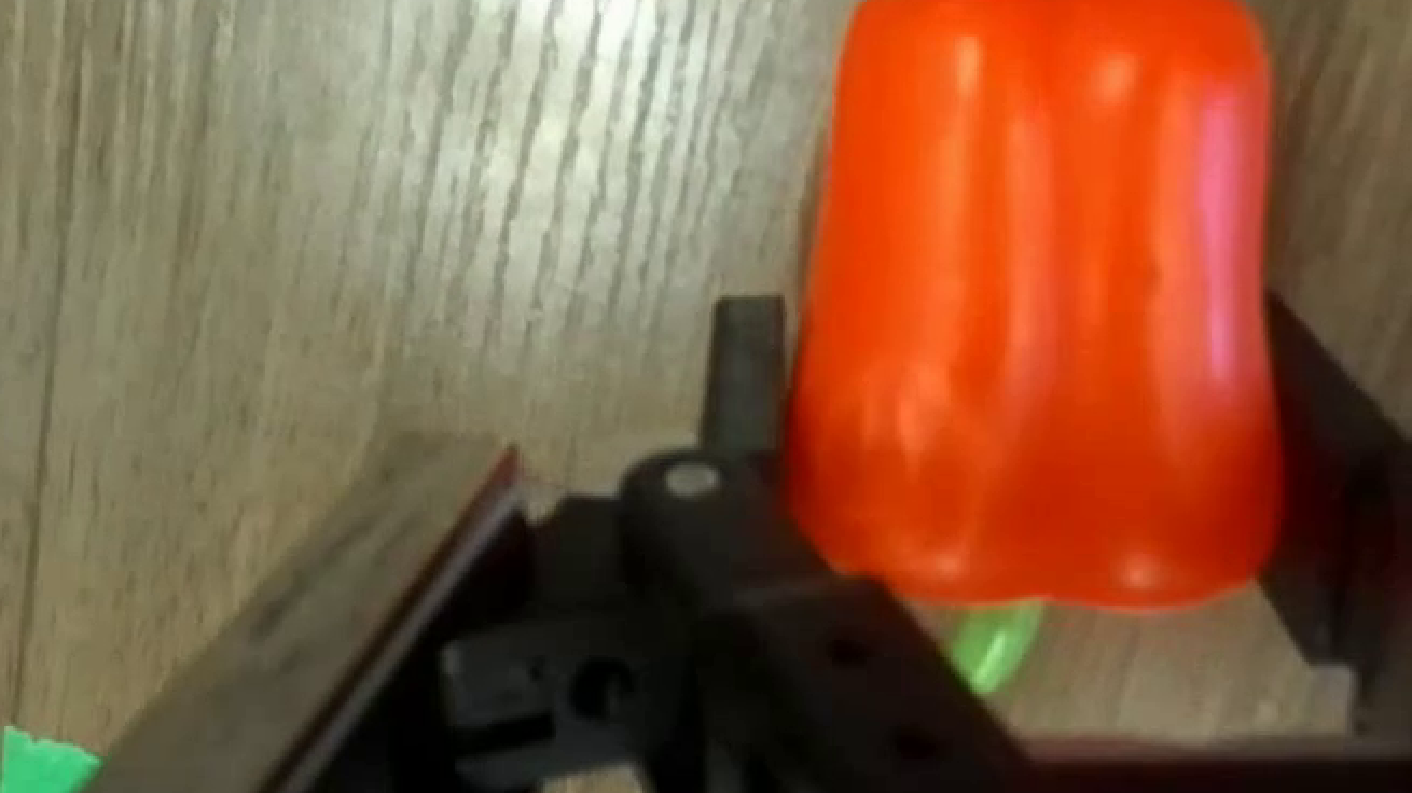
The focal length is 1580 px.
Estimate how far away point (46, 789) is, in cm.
23.0
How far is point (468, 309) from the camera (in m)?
0.202
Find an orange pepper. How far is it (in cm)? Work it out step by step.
Pixel: (1040, 248)
Endpoints: (800, 334), (1266, 324)
Size in pixels = √((1266 − 800)² + (334 − 324)²) = 466 px
Real size ≈ 4.2 cm
Distance from the camera = focal length × real size ÷ size in pixels = 1580 × 4.2 ÷ 466 = 14.2 cm
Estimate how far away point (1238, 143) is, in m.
0.145
